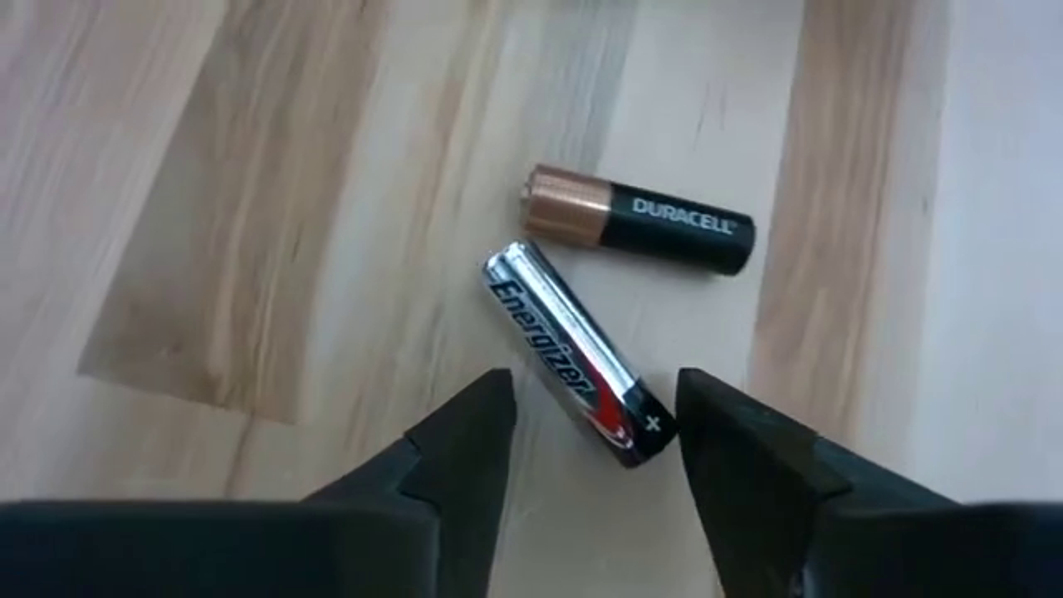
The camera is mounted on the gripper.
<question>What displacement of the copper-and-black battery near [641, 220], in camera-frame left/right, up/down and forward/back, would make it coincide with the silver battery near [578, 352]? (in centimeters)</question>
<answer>1.3 centimeters left, 2.6 centimeters down and 0.7 centimeters back</answer>
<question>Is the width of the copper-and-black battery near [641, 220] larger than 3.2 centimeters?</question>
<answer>nope</answer>
